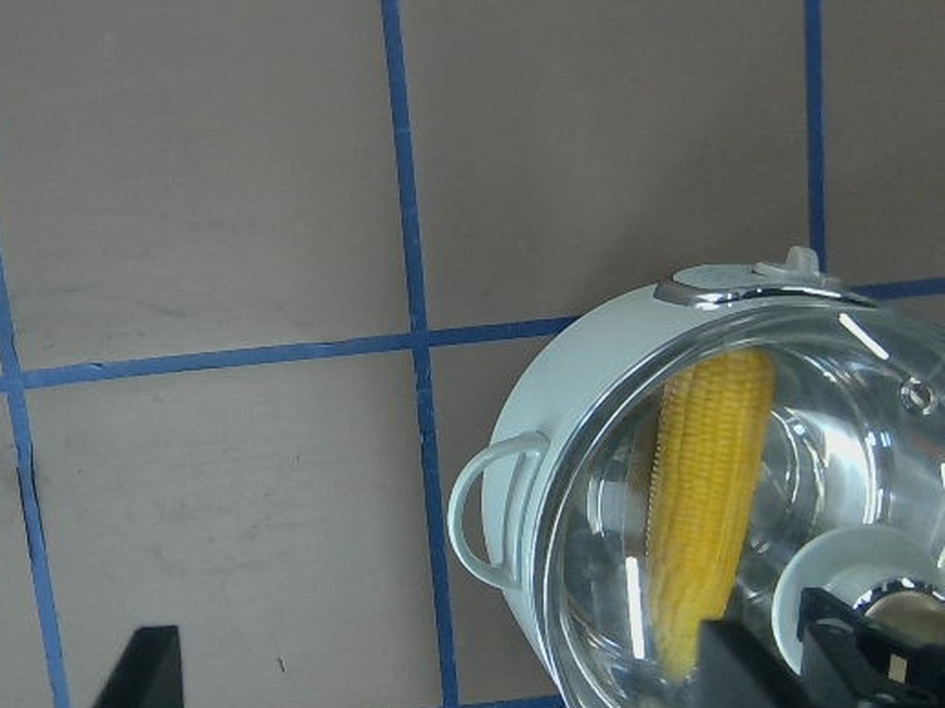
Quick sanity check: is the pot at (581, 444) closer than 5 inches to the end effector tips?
No.
